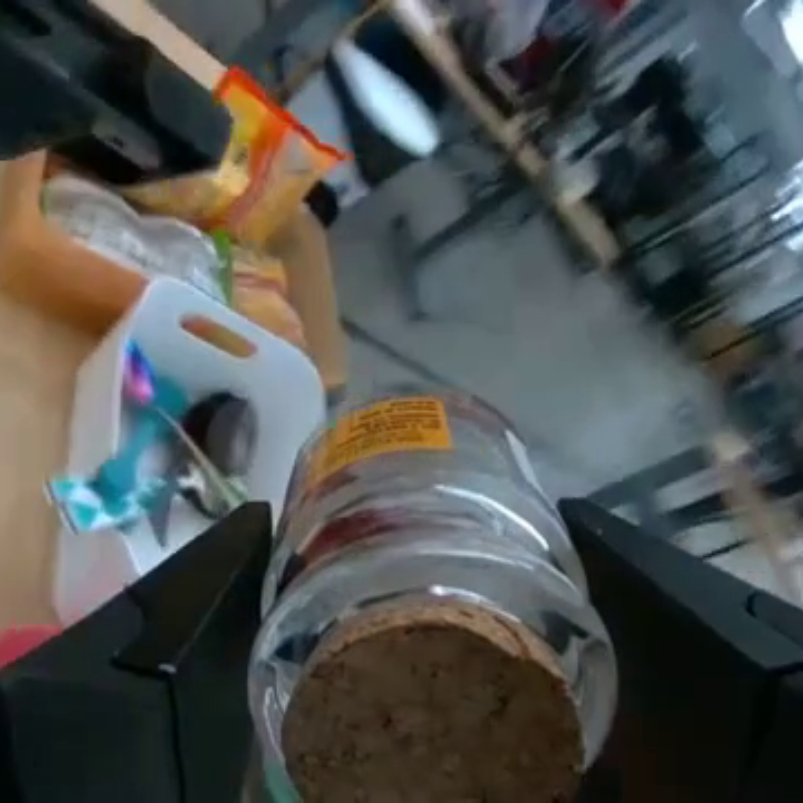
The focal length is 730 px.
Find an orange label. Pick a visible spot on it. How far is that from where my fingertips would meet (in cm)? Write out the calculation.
Where the fingertips would meet: at (410, 527), depth: about 10.9 cm
Orange label: at (398, 424), depth: about 9.7 cm
Ahead = object depth - fingertip depth = 9.7 - 10.9 = -1.2 cm
Right of the fingertips: about -0.3 cm
Down from the fingertips: about -1.6 cm
Straight-line distance = sqrt(ahead^2 + right^2 + down^2) = sqrt((-1.2)^2 + (-0.3)^2 + (-1.6)^2) = 2.0 cm
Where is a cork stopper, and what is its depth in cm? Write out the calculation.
Position in the image: (429, 717)
Edge pixels: (291, 701), (572, 701)
Span in the image = 572 - 291 = 281 px
Real span: about 2.5 cm
Depth = focal length * real span / span in the image = 730 * 2.5 / 281 = 6.5 cm
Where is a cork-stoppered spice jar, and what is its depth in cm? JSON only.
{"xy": [433, 672], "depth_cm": 6.4}
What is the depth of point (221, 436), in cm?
46.7
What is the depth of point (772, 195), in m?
3.81
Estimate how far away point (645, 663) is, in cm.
7.6
